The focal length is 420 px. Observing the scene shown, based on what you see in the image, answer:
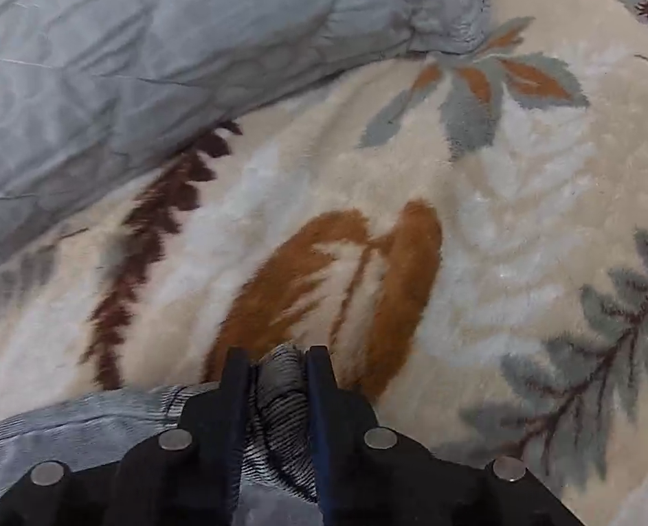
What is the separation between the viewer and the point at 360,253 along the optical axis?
7.70 inches

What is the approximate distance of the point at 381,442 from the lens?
0.078 metres

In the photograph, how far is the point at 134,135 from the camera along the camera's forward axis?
0.222 m

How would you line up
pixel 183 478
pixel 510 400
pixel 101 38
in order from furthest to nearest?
pixel 101 38 → pixel 510 400 → pixel 183 478

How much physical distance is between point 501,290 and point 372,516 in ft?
0.418

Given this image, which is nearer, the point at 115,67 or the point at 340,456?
the point at 340,456

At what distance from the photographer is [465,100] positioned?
22.2 cm

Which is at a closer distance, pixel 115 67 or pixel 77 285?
pixel 115 67

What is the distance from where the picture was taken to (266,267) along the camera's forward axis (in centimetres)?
20.2

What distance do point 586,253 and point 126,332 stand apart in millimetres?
227

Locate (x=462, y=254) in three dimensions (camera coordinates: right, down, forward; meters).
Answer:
(0.061, -0.003, 0.179)

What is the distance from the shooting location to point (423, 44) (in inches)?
9.70

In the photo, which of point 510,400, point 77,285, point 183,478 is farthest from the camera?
point 77,285

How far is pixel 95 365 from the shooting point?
195 millimetres

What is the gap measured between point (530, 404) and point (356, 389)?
0.229ft

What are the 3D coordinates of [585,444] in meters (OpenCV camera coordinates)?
(0.102, 0.069, 0.129)

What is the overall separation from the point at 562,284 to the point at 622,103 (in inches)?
5.40

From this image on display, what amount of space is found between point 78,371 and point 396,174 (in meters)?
0.198

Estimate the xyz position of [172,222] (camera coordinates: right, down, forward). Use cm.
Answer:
(-8.6, -2.3, 23.0)

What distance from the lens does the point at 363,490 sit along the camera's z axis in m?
0.068

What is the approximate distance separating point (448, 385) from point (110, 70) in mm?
226

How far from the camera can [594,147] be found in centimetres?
18.9

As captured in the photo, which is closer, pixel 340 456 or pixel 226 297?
pixel 340 456
